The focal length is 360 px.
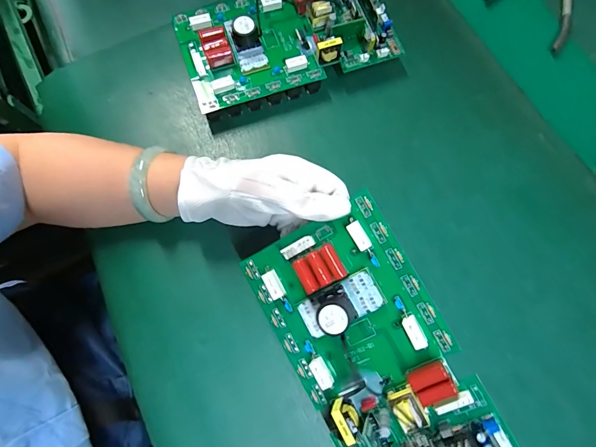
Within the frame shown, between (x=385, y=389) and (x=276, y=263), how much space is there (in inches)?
5.09

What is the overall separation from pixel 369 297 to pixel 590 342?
0.247 m

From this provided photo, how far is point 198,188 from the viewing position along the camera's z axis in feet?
0.935

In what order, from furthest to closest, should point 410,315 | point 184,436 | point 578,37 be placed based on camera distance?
point 578,37
point 184,436
point 410,315

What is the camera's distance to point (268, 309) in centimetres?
30.5

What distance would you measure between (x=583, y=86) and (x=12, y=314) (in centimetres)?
63.6

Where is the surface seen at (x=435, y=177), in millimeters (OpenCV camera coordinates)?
(150, -50, 388)

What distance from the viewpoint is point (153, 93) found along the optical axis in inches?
15.50

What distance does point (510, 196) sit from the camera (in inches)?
14.81

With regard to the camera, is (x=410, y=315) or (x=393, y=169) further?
(x=393, y=169)

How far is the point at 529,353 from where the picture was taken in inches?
13.60

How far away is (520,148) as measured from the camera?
0.394 metres

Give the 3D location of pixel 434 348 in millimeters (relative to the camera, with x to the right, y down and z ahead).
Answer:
(101, 93, 268)

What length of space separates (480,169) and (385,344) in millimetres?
230

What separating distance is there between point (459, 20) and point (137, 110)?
1.317 ft

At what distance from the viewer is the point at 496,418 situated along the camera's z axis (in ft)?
0.854

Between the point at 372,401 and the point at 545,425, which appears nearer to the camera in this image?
the point at 372,401

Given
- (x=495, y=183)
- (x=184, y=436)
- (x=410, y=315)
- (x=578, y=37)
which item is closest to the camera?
(x=410, y=315)

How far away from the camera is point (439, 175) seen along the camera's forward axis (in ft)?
1.273

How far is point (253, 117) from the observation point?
0.396 m

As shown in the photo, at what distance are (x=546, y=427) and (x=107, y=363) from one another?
44.5 cm

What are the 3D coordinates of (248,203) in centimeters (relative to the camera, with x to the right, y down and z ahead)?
(-3.8, -1.6, 27.7)
